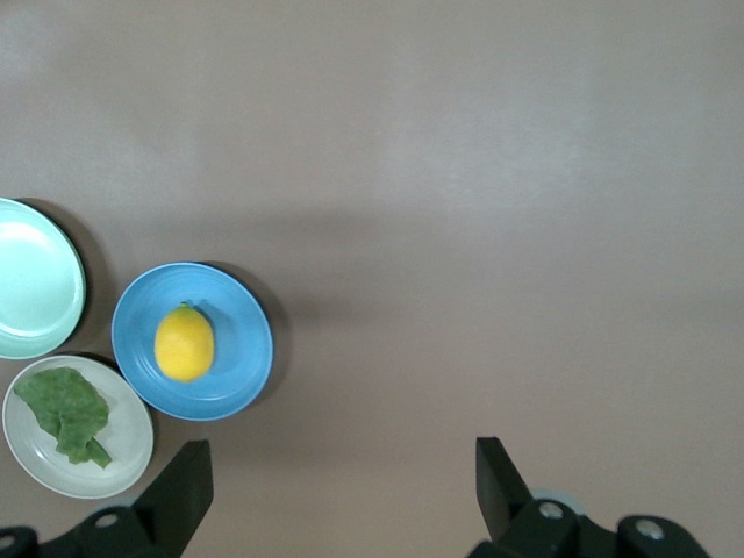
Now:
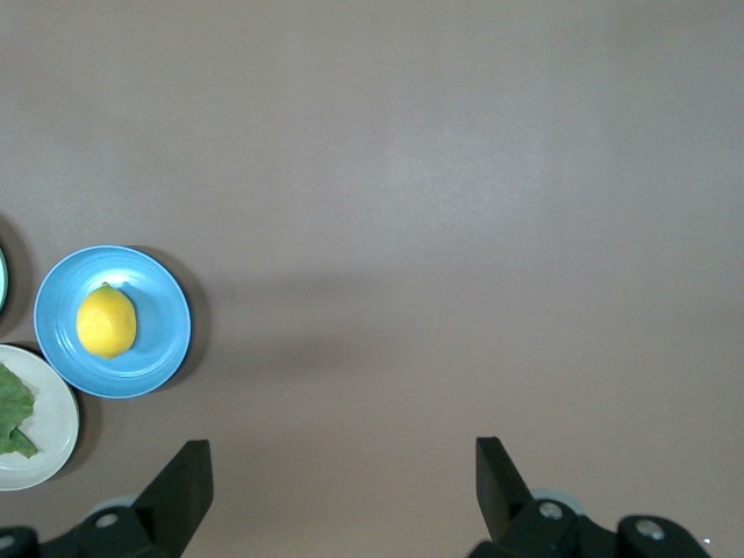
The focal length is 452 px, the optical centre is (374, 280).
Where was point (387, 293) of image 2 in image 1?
[485, 328]
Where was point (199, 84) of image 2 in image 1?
[290, 86]
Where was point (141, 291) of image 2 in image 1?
[218, 310]
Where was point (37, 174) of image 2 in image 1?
[116, 180]
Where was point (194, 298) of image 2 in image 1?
[276, 320]
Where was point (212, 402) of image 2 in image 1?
[288, 428]
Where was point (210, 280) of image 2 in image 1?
[293, 302]
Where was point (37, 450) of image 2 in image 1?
[111, 460]
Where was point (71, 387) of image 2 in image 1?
[146, 404]
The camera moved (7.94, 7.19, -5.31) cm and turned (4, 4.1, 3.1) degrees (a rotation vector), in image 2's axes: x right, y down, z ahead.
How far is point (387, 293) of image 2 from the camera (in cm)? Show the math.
Same point in image 1: (485, 328)
Lens distortion: small
Corrected for the turn = (485, 328) rotated by (-4, -4.1, -3.1) degrees = (455, 354)
Shift in x = 455 - 387 = 68 px
Pixels from centre = 455 - 374 = 81 px
Depth = (focal length * move right - pixels from centre * move ahead) / shift = (452 * 7.94 - 81 * (-5.31)) / 68 = (3588.88 - (-430.11)) / 68 = 4018.99 / 68 = 59.1 cm
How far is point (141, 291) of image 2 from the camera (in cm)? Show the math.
Same point in image 1: (218, 310)
Lens distortion: small
Corrected for the turn = (218, 310) rotated by (-4, -4.1, -3.1) degrees = (182, 353)
Shift in y = 353 - 291 = 62 px
Pixels from centre = 353 - 280 = 73 px
Depth = (focal length * move down - pixels from centre * move ahead) / shift = (452 * 7.19 - 73 * (-5.31)) / 62 = (3249.88 - (-387.63)) / 62 = 3637.51 / 62 = 58.7 cm
